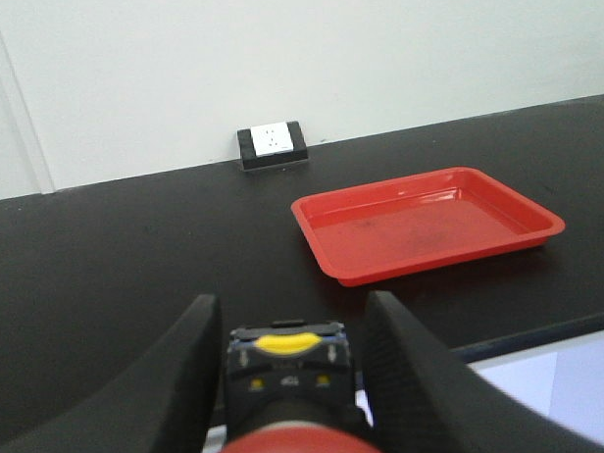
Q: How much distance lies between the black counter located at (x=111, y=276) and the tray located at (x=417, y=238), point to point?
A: 45.4 cm
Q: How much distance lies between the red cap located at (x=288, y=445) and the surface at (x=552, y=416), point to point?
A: 48.0 cm
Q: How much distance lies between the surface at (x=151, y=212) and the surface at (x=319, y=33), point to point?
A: 53.5 cm
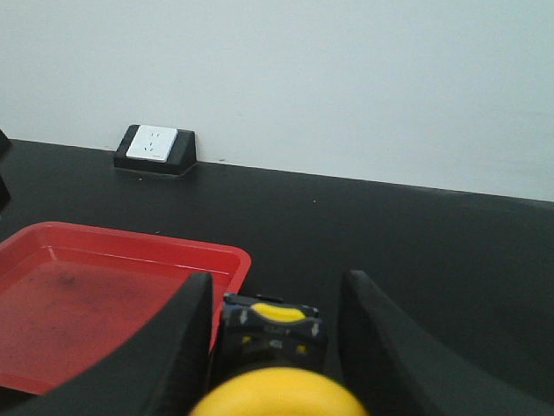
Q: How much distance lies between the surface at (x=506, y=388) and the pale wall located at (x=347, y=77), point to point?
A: 80.4 cm
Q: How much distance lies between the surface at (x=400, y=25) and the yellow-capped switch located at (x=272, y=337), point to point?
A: 77.1 cm
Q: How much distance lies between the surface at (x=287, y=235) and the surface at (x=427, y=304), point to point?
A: 23.3 cm
